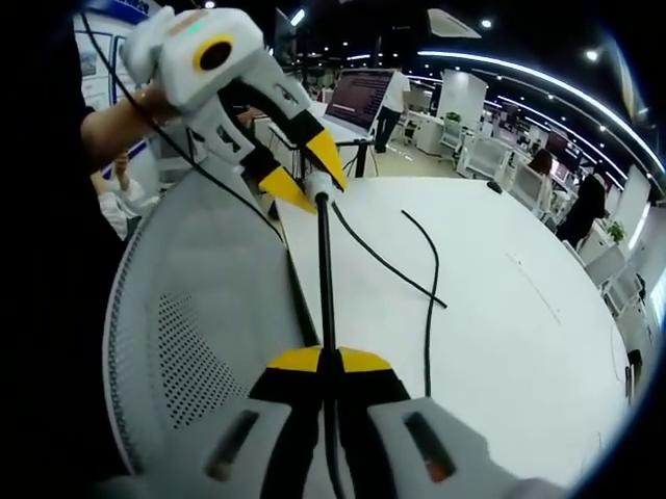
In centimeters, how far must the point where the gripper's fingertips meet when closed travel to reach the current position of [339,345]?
18.3

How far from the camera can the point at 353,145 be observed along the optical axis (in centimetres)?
58.8

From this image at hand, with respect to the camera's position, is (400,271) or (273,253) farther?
(400,271)

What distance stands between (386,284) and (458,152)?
427.1 cm

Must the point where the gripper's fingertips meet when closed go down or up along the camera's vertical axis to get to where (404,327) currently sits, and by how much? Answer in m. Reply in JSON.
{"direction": "down", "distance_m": 0.059}

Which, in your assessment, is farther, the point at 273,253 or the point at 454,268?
the point at 454,268

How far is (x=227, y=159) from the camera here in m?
0.133

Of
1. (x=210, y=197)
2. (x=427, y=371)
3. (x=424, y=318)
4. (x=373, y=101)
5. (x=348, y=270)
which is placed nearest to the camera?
(x=210, y=197)

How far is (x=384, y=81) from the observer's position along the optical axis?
0.504m

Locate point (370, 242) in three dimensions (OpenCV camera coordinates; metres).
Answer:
(0.081, -0.019, 0.466)

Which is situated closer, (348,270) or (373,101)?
(348,270)

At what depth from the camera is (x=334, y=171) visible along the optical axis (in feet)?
0.517

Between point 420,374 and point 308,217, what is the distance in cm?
40.4

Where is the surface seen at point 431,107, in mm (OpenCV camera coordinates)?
(2785, -4082, 4781)

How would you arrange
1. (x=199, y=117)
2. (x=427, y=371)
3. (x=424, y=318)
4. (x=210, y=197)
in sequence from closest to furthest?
(x=199, y=117), (x=210, y=197), (x=427, y=371), (x=424, y=318)

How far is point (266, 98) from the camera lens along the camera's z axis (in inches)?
4.95

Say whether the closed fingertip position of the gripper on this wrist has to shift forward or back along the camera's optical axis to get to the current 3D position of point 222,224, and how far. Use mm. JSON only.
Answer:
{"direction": "forward", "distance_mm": 107}

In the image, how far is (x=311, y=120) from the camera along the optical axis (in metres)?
0.139

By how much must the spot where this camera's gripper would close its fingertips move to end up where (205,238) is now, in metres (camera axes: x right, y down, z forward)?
(-0.132, -0.075, 0.069)

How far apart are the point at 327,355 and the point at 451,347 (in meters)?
0.283

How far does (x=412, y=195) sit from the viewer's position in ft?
2.154

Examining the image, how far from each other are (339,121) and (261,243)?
61.8 centimetres

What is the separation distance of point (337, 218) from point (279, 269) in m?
0.218

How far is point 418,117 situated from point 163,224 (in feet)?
16.750

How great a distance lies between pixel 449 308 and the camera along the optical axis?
0.350m

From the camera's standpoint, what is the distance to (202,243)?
0.187m

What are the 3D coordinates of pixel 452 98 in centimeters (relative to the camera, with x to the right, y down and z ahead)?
(322.0, -414.7, 419.8)
